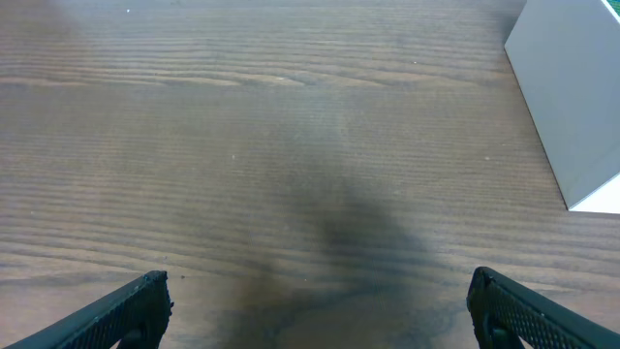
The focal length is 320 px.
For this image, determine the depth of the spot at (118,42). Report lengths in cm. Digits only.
35.4
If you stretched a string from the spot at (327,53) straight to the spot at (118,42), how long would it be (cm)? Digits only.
23.9
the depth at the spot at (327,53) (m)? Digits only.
0.324
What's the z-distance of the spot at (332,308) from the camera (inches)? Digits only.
7.4
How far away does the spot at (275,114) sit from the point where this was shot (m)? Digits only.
0.278
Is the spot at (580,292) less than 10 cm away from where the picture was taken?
no
